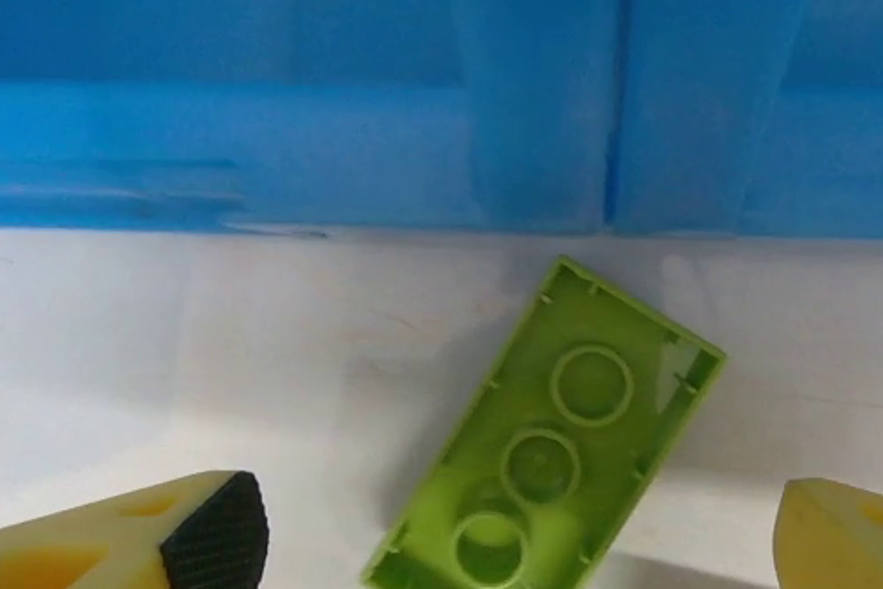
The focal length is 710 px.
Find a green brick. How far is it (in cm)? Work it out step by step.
Location: (577, 415)
Edge pixels: (463, 421), (623, 521)
Apparent span = √((623 - 463)² + (521 - 421)²) = 189 px
Physical span ≈ 3.1 cm
Depth = focal length × physical span / apparent span = 710 × 3.1 / 189 = 11.6 cm
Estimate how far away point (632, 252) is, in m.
0.13
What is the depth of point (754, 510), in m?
0.12
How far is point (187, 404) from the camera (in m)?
0.13
